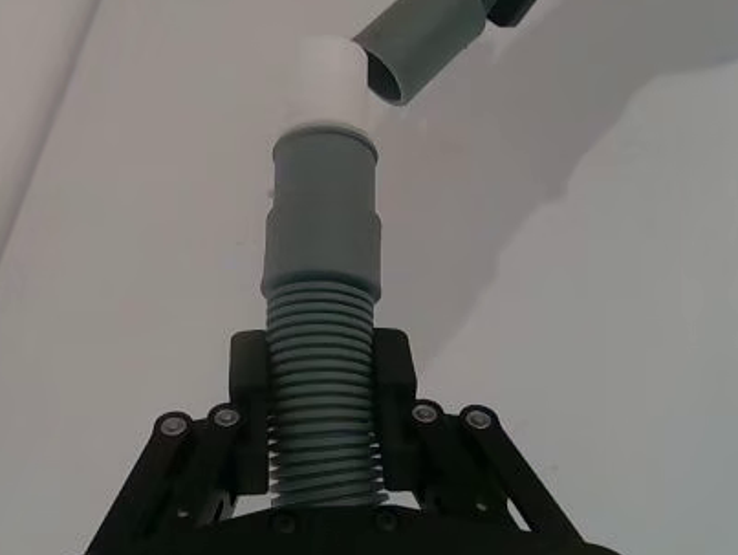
Operator: Give me the depth of point (282,356). Answer in cm.
Robot: 13.6 cm
Operator: What's the distance from my viewpoint to the plain cuff located at (429,32) in cm?
Robot: 17.8 cm
Operator: How far away from the viewer does point (707,136) sit in cm?
Robot: 29.0 cm
Operator: Find the depth of point (733,116). Answer in cm.
Robot: 29.3 cm
Operator: Find the distance between point (70,392) and the camera. Answer in cm.
Robot: 27.3 cm
Operator: I need the depth offset of point (570,510) relative to point (343,409), please. Answer in cm.
Robot: 9.7 cm
Operator: Give me the range from the camera to point (709,517). Answer in cm.
Robot: 22.4 cm
